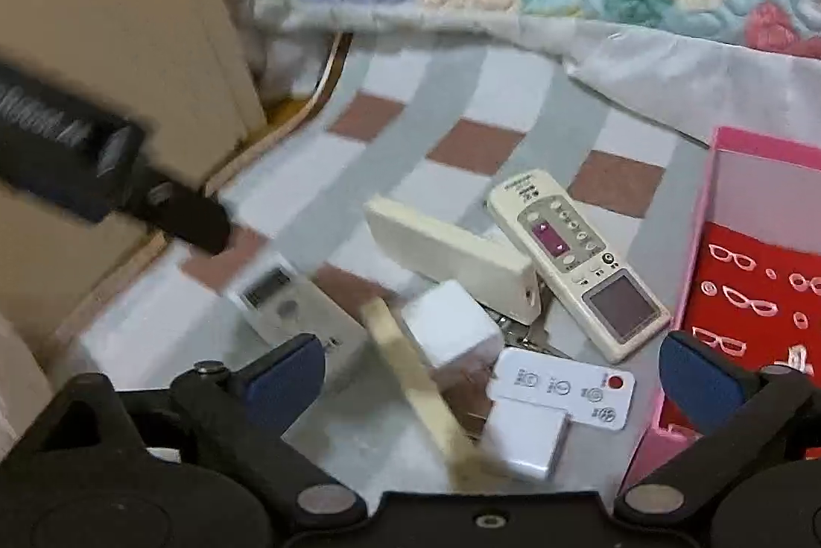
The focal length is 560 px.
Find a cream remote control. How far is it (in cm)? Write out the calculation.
Location: (597, 287)
Endpoints: (507, 181), (644, 342)
Apparent size = sqrt((644 - 507)^2 + (342 - 181)^2) = 211 px
True size: about 14.1 cm
Depth = focal length * true size / apparent size = 560 * 14.1 / 211 = 37.4 cm
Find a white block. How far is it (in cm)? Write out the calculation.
Location: (452, 330)
Endpoints: (430, 289), (477, 372)
Apparent size = sqrt((477 - 430)^2 + (372 - 289)^2) = 95 px
True size: about 6.0 cm
Depth = focal length * true size / apparent size = 560 * 6.0 / 95 = 35.4 cm
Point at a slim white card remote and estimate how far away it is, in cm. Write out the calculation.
Location: (593, 394)
Endpoints: (492, 372), (630, 403)
Apparent size = sqrt((630 - 492)^2 + (403 - 372)^2) = 141 px
True size: about 8.5 cm
Depth = focal length * true size / apparent size = 560 * 8.5 / 141 = 33.8 cm
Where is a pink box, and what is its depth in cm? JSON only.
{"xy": [784, 192], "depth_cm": 32.4}
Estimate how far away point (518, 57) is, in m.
0.534
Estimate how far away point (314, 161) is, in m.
0.516
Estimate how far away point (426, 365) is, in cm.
30.9
